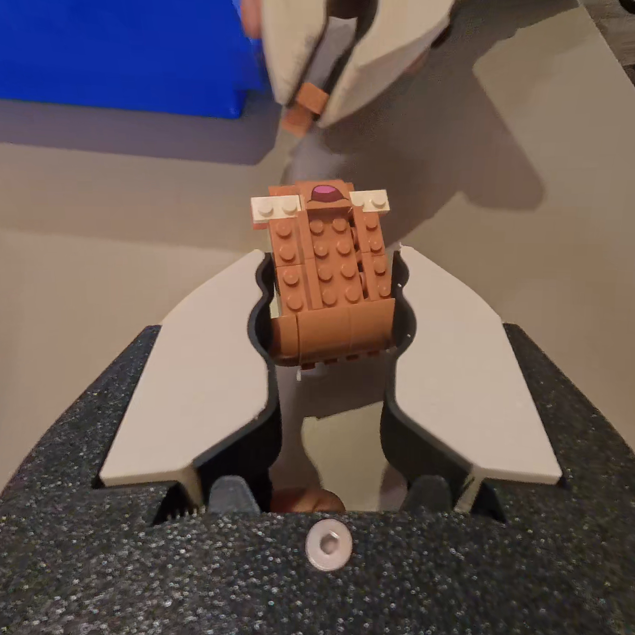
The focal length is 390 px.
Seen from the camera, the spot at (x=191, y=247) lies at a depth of 197 mm.
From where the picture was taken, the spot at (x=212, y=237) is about 199 mm away.
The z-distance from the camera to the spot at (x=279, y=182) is 211 mm.
